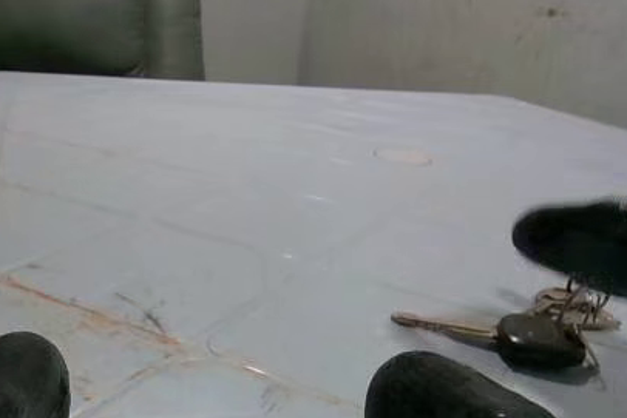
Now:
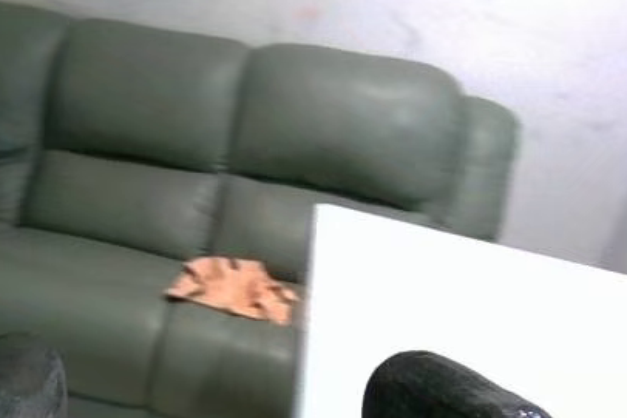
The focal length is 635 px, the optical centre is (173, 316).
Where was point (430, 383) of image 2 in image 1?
on the gripper
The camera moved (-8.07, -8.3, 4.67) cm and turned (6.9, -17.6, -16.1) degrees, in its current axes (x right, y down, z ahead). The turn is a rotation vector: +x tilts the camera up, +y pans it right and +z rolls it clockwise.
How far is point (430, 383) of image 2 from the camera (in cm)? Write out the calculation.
Same point in image 1: it moves with the camera, so can't triangulate
Estimated depth ≈ 8.7 cm
